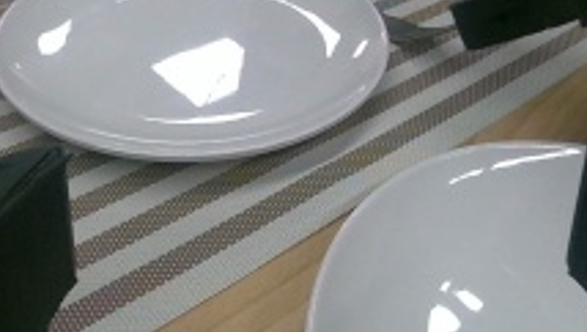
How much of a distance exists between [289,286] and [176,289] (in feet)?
0.132

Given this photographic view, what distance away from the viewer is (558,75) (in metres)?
0.327

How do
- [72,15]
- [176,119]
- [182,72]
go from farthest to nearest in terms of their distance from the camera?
[72,15]
[182,72]
[176,119]

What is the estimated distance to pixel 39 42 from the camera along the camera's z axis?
30.0 cm

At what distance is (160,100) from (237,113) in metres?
0.038

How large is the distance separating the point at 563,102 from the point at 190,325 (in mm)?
221

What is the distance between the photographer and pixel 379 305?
200 millimetres

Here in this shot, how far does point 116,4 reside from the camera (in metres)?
0.337

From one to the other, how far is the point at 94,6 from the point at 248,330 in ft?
0.717

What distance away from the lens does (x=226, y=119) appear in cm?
27.3

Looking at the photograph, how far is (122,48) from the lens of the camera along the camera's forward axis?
30.8 cm

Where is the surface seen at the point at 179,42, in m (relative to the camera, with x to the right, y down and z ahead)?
(-0.062, -0.067, 0.317)

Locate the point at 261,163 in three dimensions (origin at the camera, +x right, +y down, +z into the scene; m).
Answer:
(-0.014, -0.001, 0.261)

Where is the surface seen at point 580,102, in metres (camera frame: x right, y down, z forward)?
(0.146, -0.033, 0.311)

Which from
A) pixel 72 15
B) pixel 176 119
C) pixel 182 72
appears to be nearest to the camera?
pixel 176 119

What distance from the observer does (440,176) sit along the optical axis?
0.233 m

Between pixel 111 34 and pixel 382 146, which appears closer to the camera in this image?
pixel 382 146

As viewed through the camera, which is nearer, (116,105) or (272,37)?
(116,105)

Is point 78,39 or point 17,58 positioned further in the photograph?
point 78,39

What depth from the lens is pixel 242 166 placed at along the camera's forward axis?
0.851 feet

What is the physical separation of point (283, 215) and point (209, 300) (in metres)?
0.048

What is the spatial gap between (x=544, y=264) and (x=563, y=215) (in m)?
0.024

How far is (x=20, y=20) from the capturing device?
0.301 meters
